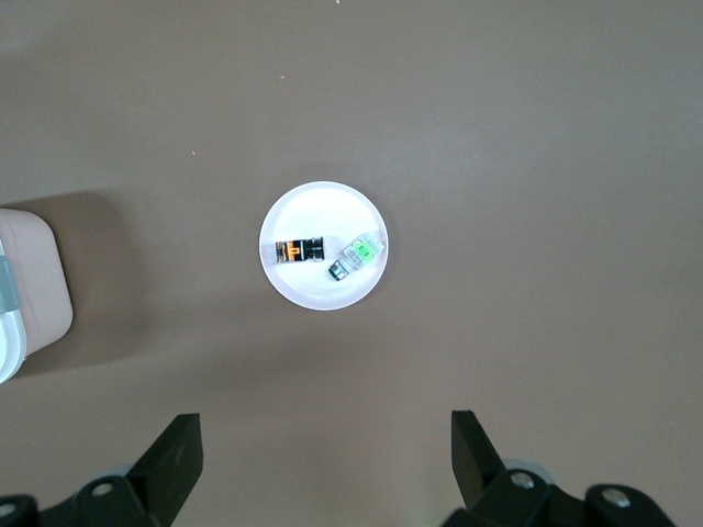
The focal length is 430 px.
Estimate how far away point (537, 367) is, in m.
0.641
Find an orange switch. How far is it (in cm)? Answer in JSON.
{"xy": [297, 250], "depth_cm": 60.5}
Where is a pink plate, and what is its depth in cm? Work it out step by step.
Position in the image: (319, 284)
Edges: (278, 200), (368, 290)
Apparent size = sqrt((368 - 278)^2 + (290 - 200)^2) = 127 px
True size: about 18.2 cm
Depth = focal length * true size / apparent size = 430 * 18.2 / 127 = 61.6 cm
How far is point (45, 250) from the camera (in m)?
0.580
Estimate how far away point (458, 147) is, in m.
0.606
